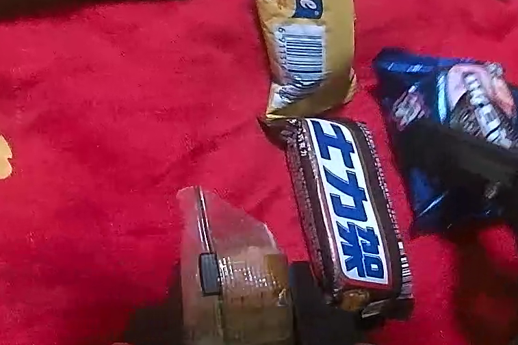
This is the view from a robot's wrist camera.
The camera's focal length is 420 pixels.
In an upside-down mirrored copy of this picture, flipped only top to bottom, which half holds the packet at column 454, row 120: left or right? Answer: right
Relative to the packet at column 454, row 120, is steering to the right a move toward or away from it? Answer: toward
